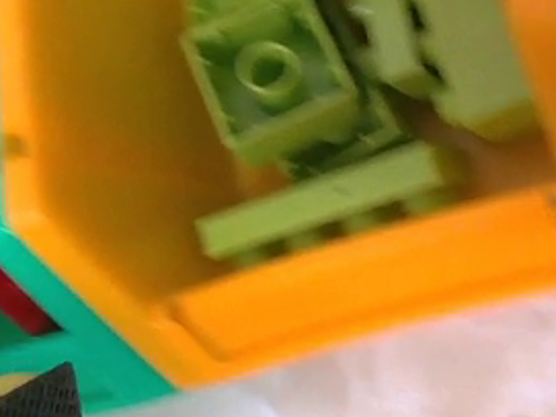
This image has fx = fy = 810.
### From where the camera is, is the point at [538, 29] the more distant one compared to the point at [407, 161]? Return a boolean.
false

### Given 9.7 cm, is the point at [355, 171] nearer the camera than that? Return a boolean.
false

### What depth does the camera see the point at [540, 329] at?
approx. 20.0 cm

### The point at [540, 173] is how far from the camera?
approx. 19.9 cm

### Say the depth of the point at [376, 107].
approx. 19.5 cm

